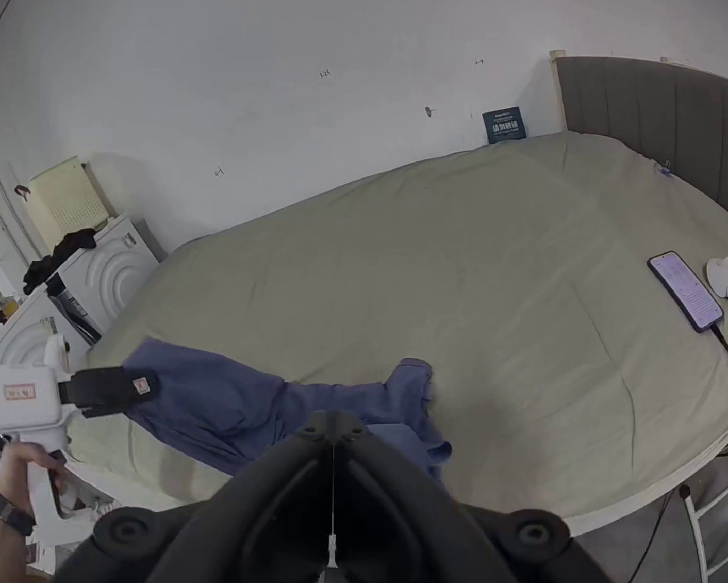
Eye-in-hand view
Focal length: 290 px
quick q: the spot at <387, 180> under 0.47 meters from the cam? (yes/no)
No
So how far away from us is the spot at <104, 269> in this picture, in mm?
Maybe 1010 millimeters.
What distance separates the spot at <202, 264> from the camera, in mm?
988 millimeters or so.
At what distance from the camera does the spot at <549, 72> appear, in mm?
It's about 844 millimeters away.
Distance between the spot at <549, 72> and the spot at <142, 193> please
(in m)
About 2.099 meters, straight-line.
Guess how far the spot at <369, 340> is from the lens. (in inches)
The spot at <369, 340> sits about 17.5 inches away.
